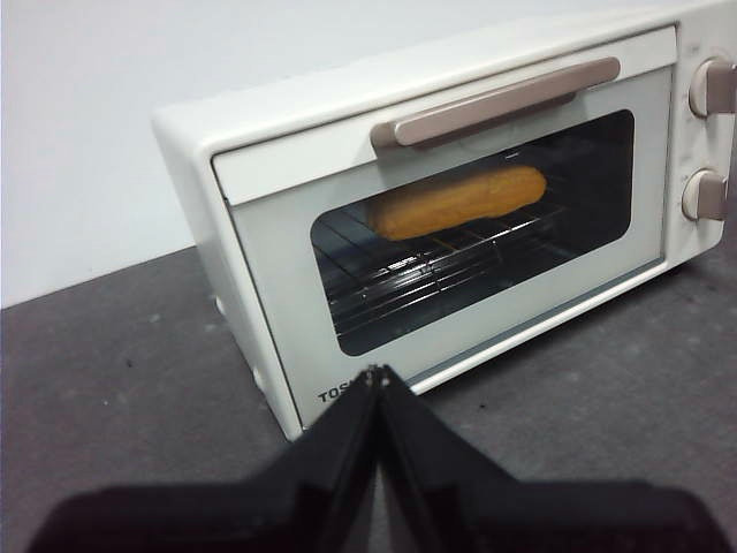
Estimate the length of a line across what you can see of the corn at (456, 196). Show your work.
Real span ≈ 3.0 cm
Opposite edges: (452, 181), (463, 223)
Span in pixels = √((463 - 452)² + (223 - 181)²) = 43 px
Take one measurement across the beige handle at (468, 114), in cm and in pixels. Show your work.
Real span ≈ 13.4 cm
Opposite edges: (372, 144), (619, 69)
Span in pixels = √((619 - 372)² + (144 - 69)²) = 258 px
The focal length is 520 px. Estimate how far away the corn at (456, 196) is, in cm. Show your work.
Depth = focal length × real span / span in pixels = 520 × 3.0 / 43 = 36.3 cm
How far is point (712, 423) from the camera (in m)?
0.292
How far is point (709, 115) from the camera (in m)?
0.350
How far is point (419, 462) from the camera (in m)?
0.083
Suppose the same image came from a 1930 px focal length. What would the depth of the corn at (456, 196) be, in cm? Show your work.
Depth = focal length × real span / span in pixels = 1930 × 3.0 / 43 = 134.7 cm
